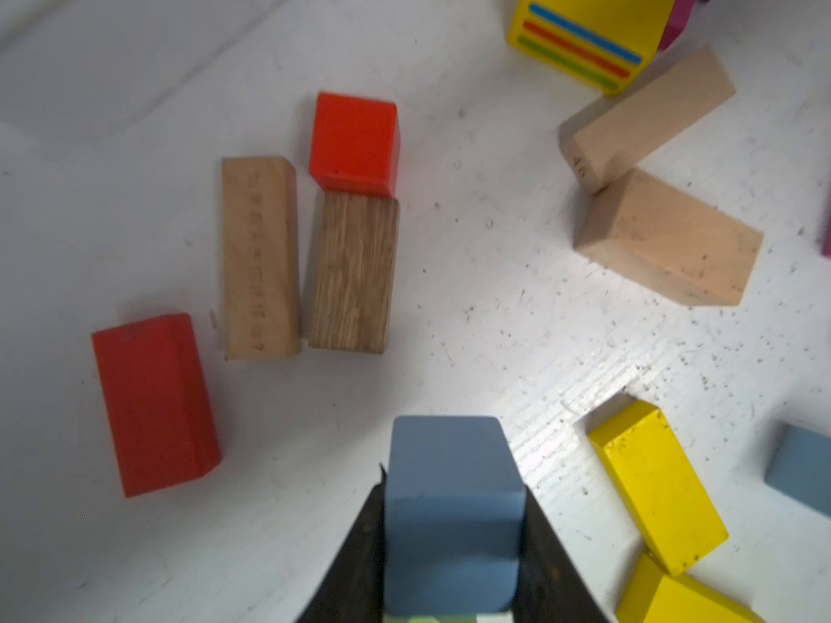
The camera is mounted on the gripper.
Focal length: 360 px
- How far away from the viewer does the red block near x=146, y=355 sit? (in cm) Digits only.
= 13.6
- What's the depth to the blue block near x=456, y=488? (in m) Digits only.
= 0.077
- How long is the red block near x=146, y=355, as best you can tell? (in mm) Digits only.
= 59
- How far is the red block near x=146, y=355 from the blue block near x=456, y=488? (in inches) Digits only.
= 5.2
